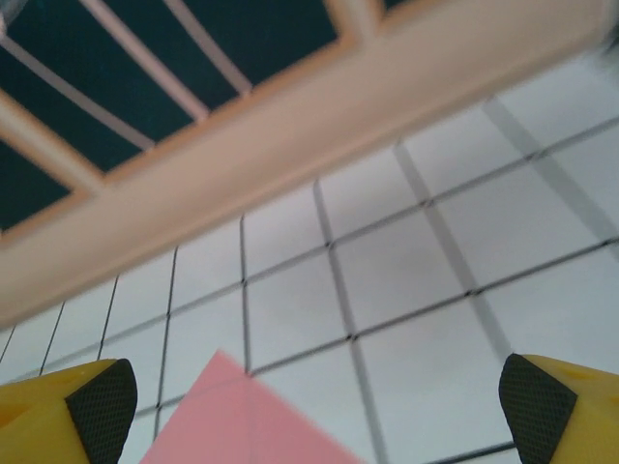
please estimate depth for the spot at (x=472, y=223)
No need to be exact.
Answer:
32 cm
Say the depth of the spot at (x=82, y=350). No need to be exact.
Answer:
46 cm
distance from camera to the spot at (x=399, y=37)? No need to be exact.
Answer:
37 cm
distance from the spot at (x=348, y=92) to the spot at (x=399, y=37)? No need to be exact.
Answer:
7 cm
Quick one: the spot at (x=36, y=285) or the spot at (x=353, y=47), which is farther out from the camera?
Answer:
the spot at (x=36, y=285)
For the spot at (x=348, y=92) and the spot at (x=607, y=147), how much farther from the camera is the first? No need to be exact.
Answer:
10 cm
